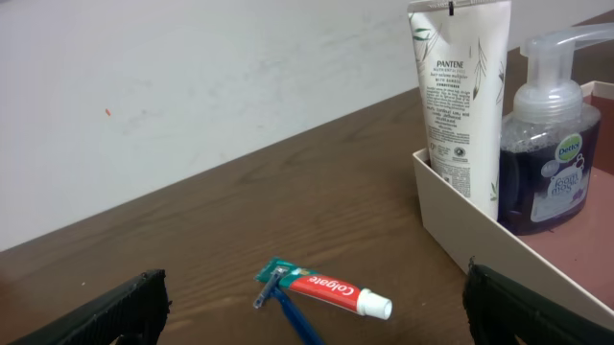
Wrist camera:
1. depth check: the surface at (275, 328) vs the surface at (106, 275), which is farther
Reply in plain English.
The surface at (106, 275) is farther.
2. Along the viewing direction, how far away is the surface at (291, 246)? Reply in plain English.
14.3 inches.
3. Figure out whether the surface at (215, 107) or the surface at (370, 315) is nearer the camera. Reply in plain English.
Closer: the surface at (370, 315)
4. Who's farther from the camera here, the surface at (130, 125) or the surface at (551, 218)? Reply in plain English.
The surface at (130, 125).
